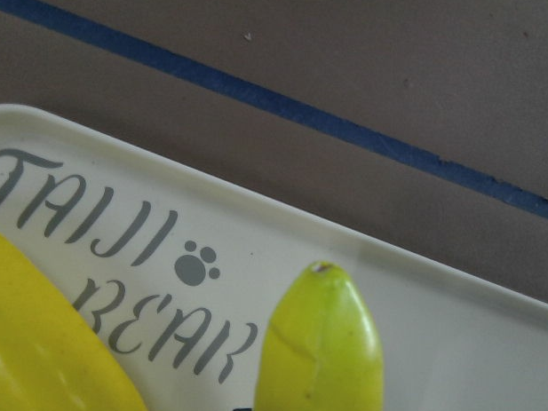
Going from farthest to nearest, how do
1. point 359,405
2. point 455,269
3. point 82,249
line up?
point 455,269 > point 82,249 > point 359,405

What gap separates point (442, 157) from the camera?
0.203 m

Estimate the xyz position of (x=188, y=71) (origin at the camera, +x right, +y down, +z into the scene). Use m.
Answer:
(-0.038, -0.060, 0.185)

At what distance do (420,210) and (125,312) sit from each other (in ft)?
0.471

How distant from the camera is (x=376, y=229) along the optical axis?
0.197m

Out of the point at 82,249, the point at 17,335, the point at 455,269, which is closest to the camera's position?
the point at 17,335

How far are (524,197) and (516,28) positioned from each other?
0.284 ft

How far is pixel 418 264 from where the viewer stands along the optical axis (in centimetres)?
19.3

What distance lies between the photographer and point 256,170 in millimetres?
189

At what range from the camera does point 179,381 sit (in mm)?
179

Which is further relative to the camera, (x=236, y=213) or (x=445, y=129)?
(x=445, y=129)

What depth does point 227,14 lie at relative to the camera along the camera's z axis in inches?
7.41

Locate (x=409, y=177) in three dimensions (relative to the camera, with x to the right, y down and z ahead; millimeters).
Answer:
(66, -13, 200)

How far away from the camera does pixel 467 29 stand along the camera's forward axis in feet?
0.677

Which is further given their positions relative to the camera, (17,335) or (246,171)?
(246,171)

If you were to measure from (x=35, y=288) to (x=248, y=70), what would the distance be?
0.127m

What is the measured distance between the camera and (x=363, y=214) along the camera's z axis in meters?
0.196

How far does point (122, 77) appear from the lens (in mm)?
180

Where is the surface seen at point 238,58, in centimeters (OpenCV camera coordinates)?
(-1.6, -6.7, 18.9)

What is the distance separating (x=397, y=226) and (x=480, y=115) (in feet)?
0.233

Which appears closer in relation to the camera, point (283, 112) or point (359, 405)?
point (359, 405)

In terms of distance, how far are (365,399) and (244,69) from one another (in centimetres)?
14.3

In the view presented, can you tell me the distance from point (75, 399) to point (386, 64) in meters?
0.194
